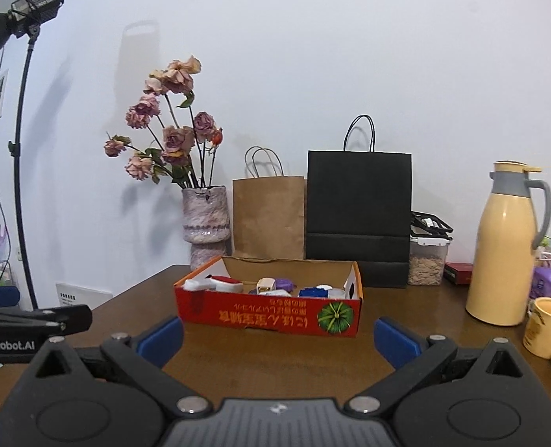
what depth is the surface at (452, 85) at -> 26.3 inches
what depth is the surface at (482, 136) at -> 26.4 inches
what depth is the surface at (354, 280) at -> 22.3 inches
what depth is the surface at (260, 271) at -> 27.7 inches
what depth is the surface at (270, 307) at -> 18.3 inches
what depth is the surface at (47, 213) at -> 42.0 inches
